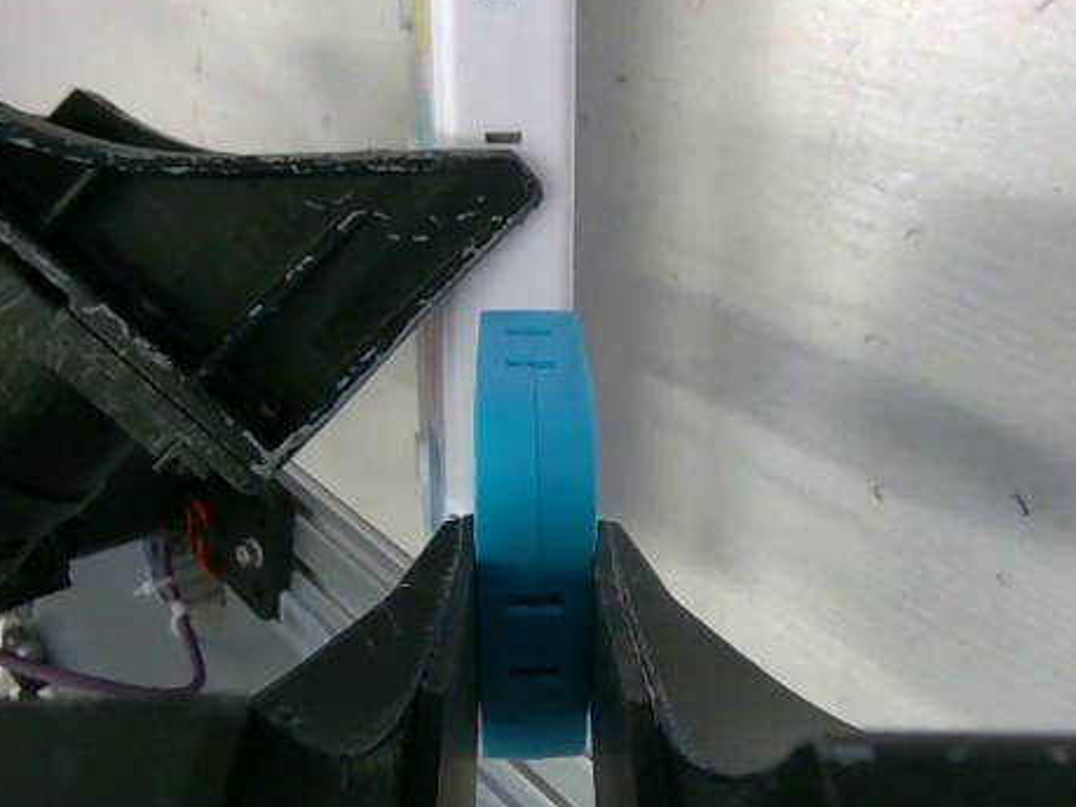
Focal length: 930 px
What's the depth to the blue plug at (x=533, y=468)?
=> 4.9 in.
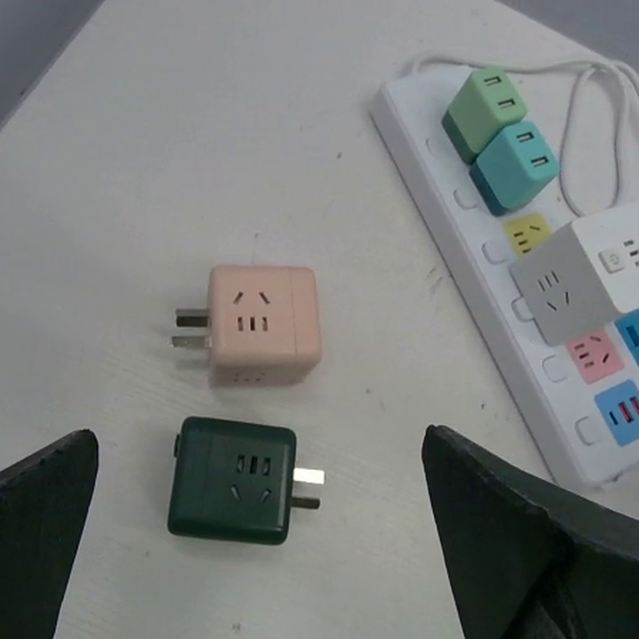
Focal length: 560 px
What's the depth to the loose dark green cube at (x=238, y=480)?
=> 10.3 in.
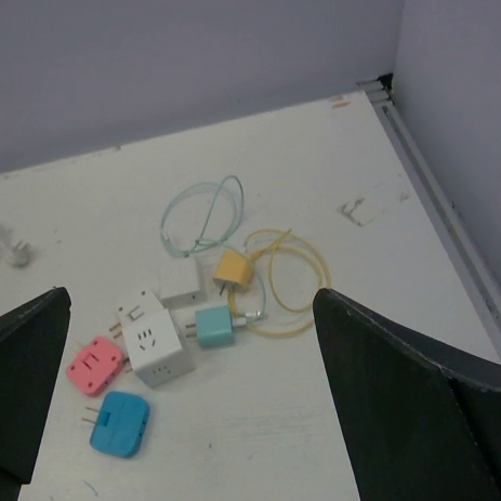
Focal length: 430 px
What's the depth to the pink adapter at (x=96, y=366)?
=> 20.2 in.
